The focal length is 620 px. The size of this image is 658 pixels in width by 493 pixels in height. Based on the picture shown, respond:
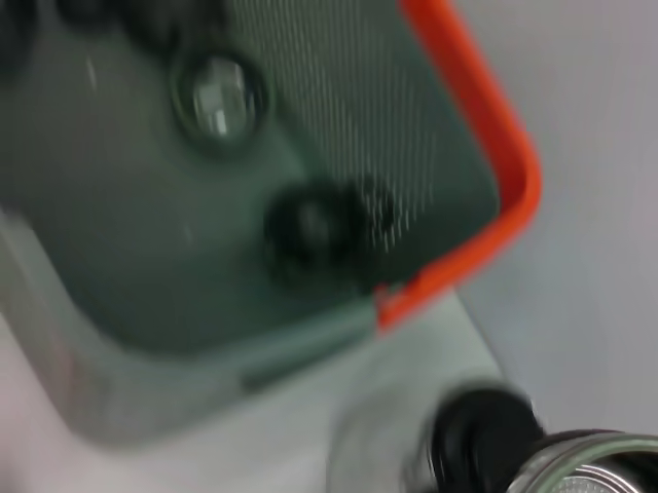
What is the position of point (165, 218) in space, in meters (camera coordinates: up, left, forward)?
(0.023, 0.124, 0.457)

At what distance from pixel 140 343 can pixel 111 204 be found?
0.103m

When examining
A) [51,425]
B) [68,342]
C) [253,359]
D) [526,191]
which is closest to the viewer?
[68,342]

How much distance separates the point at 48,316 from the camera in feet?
0.680

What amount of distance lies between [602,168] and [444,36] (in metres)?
0.123

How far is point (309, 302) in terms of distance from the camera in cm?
46.9

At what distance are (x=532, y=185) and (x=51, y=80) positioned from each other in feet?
1.165

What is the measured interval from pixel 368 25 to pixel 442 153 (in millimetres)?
95

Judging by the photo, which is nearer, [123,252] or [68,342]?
[68,342]

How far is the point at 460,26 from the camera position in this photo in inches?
14.42

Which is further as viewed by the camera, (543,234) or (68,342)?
(543,234)

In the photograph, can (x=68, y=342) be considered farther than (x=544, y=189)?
No

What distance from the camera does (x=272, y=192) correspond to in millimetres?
498

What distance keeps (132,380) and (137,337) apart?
0.210 metres

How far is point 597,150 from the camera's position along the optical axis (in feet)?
1.227

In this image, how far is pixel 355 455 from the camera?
426 mm

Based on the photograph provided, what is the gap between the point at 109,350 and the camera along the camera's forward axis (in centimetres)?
21.0

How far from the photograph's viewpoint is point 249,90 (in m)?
0.484

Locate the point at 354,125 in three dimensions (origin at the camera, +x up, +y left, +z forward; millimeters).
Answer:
(88, -14, 439)

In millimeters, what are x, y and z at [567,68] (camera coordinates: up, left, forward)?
(108, -137, 372)

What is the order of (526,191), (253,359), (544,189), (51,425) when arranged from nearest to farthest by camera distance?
(253,359) < (526,191) < (51,425) < (544,189)

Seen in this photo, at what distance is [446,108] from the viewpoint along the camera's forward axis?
373 mm

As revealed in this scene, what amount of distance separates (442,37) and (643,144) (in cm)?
12.8
